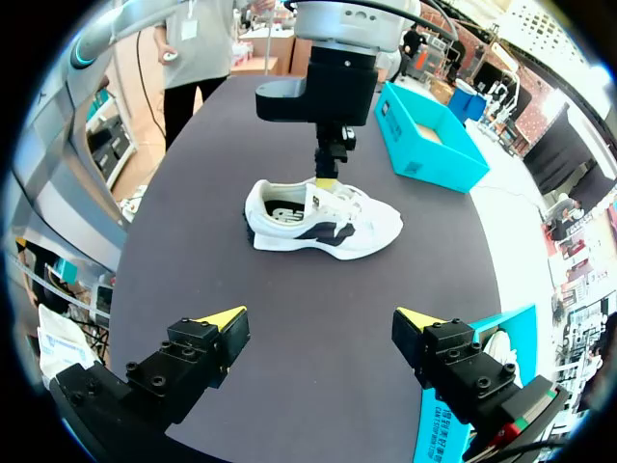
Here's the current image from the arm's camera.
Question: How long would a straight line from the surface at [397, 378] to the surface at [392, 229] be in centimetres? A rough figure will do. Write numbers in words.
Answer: twenty-nine centimetres

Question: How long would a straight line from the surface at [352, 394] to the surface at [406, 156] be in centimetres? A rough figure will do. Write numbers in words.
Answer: fifty-four centimetres

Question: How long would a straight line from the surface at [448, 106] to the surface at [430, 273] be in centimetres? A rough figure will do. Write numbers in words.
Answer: three hundred eighty-one centimetres

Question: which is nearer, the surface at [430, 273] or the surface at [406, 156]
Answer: the surface at [430, 273]

